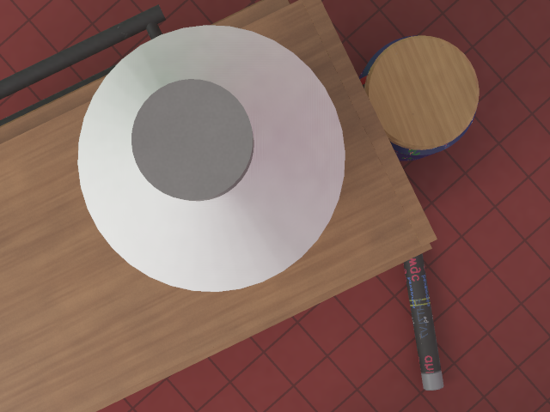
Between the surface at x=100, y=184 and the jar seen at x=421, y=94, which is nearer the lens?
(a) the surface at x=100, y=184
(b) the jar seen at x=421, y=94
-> (a)
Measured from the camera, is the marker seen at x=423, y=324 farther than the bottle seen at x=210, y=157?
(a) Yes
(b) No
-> (a)
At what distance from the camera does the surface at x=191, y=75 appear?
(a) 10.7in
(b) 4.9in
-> (a)
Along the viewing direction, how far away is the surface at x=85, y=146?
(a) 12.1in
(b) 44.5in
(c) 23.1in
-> (a)
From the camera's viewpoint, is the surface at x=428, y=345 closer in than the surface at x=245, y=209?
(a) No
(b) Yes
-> (a)
